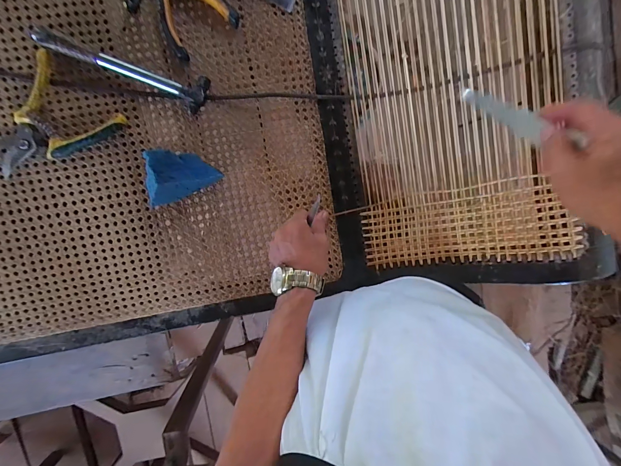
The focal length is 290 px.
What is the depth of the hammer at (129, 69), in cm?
41.7
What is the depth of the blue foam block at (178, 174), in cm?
42.6
